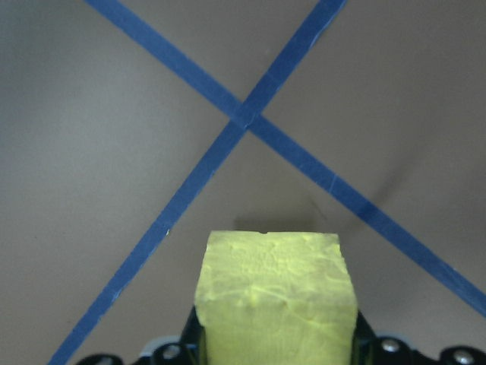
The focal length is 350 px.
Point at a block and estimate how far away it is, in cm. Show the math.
Location: (275, 292)
Endpoints: (194, 298), (355, 298)
Span in the image = 355 − 194 = 161 px
True span ≈ 5.7 cm
Depth = focal length × true span / span in the image = 350 × 5.7 / 161 = 12.4 cm
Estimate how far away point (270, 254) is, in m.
0.150
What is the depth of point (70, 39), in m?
0.173
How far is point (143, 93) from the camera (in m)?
0.176
